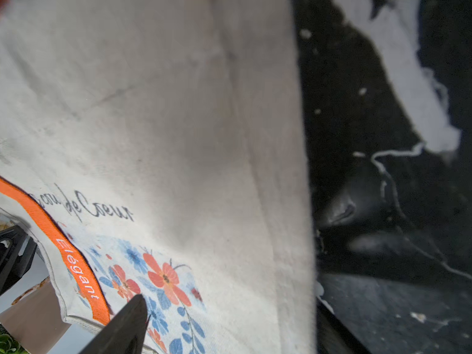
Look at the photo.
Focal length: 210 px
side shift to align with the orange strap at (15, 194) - Left by 8 in
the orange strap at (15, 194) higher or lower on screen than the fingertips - Higher
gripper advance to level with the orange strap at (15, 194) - 5 in
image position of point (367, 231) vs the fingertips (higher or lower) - Higher
